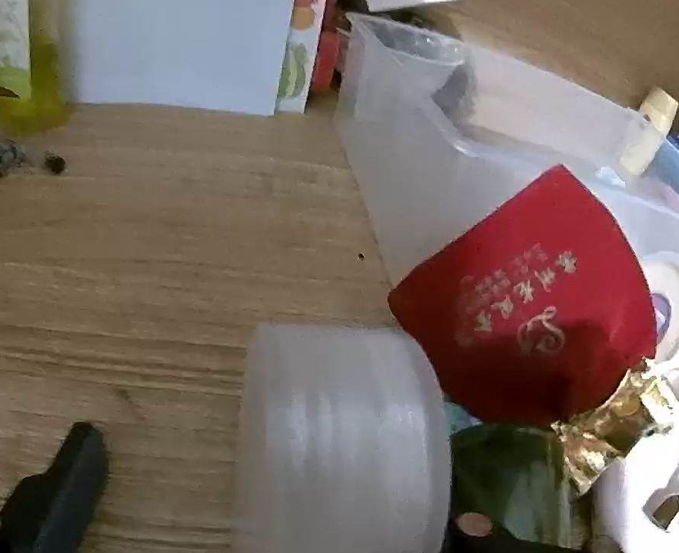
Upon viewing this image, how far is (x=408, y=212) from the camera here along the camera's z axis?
183 mm

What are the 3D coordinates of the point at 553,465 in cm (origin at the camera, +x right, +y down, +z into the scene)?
(5.5, 4.4, 10.2)

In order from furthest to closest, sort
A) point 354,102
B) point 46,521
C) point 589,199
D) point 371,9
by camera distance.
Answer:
point 371,9
point 354,102
point 589,199
point 46,521

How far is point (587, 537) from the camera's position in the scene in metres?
0.131

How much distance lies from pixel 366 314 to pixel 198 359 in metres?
0.067

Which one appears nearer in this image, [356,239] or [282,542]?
[282,542]

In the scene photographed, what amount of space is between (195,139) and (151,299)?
0.119 metres

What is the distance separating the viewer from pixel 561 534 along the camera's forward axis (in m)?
0.092

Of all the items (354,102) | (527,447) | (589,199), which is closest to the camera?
(527,447)

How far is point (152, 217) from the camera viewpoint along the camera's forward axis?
186 millimetres

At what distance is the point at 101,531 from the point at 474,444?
0.097 m

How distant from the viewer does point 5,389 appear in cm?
11.4

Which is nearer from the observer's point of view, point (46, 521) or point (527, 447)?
point (46, 521)

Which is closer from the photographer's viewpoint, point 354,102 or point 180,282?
point 180,282

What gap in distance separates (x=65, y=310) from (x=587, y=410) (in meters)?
0.171

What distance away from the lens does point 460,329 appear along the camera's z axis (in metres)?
0.144

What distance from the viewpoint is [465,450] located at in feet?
0.352

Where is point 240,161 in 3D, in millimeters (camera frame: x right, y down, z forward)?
(-49, -59, 234)

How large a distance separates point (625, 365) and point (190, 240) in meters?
0.162

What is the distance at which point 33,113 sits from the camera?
0.205 m

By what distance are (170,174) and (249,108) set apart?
0.087 meters

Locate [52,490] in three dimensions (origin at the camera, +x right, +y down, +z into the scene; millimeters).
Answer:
(-54, 42, 72)

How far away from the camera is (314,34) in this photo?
261 mm
